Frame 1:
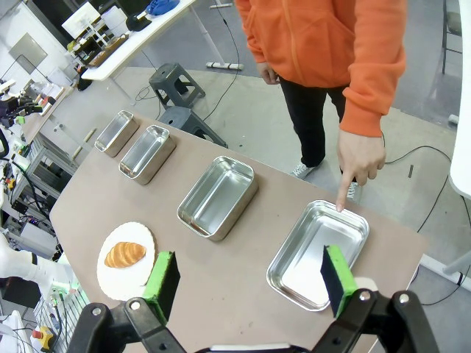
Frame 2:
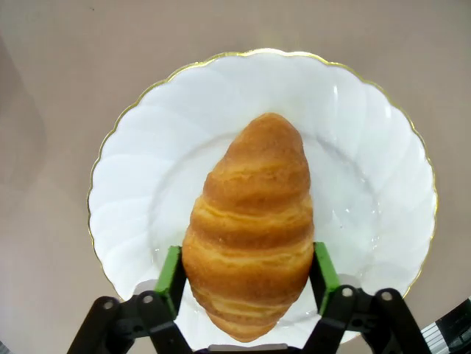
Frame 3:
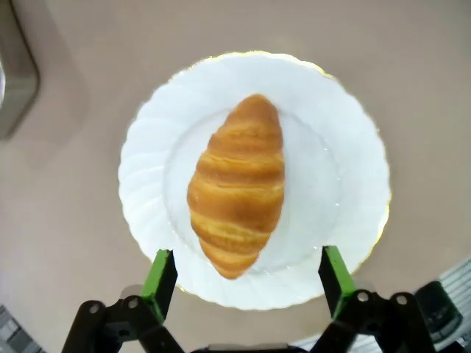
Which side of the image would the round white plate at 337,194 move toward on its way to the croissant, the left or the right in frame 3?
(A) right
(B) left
(B)
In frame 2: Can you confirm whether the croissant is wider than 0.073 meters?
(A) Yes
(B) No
(B)
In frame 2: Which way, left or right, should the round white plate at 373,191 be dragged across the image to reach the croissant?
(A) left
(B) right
(A)
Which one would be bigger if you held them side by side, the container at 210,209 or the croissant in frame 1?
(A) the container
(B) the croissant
(A)
